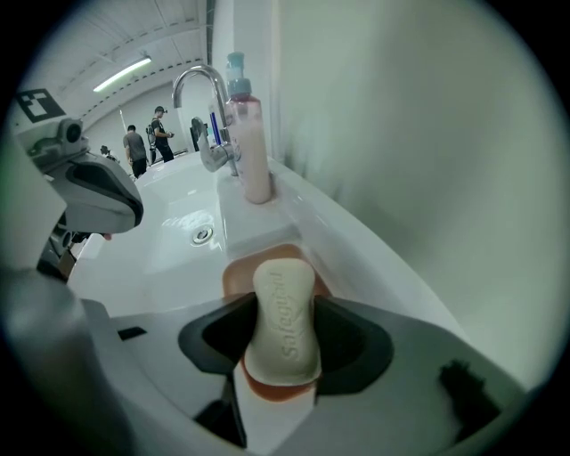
quick check: the spot at pixel (217, 134) or the spot at pixel (380, 171) closer to cam?
Answer: The spot at pixel (380, 171).
In this picture, how far from the camera is the spot at pixel (383, 283)?
Answer: 7.3 cm.
Using depth, how far is the spot at pixel (238, 158) from the spot at pixel (217, 134)?
Answer: 23.4 cm.
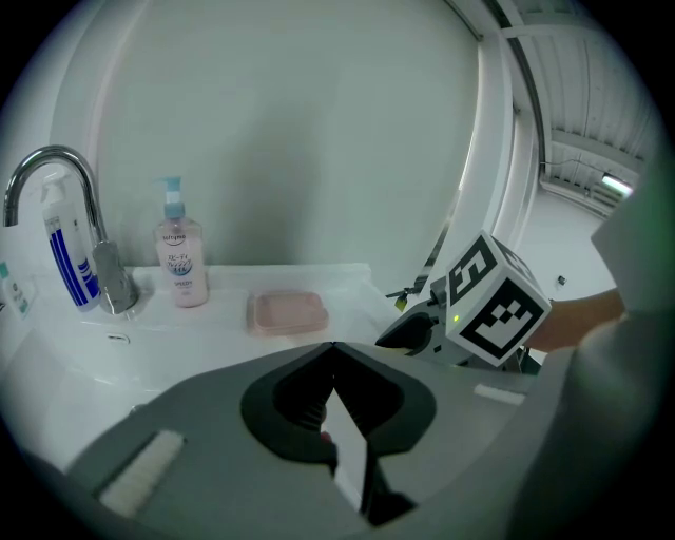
quick check: the spot at pixel (232, 254) or the spot at pixel (429, 162) closer to cam?
Answer: The spot at pixel (232, 254).
In this picture, how far from the camera is the spot at pixel (276, 317)?
Answer: 24.5 cm.
Using depth, how far is the spot at pixel (413, 398) from the spot at pixel (429, 162)?
Answer: 86.0 cm.
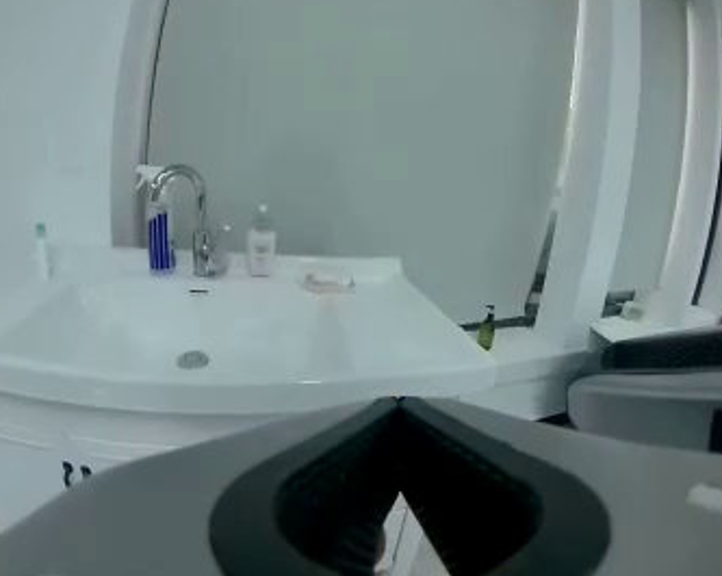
quick check: the spot at pixel (311, 224) or the spot at pixel (629, 221) closer to cam?
Answer: The spot at pixel (311, 224).
In this picture, how far from the camera is the spot at pixel (150, 208)?
Answer: 66.4 cm.
Using depth, how far is the spot at pixel (629, 221) from the spot at pixel (590, 180)?
Answer: 54.1 cm.
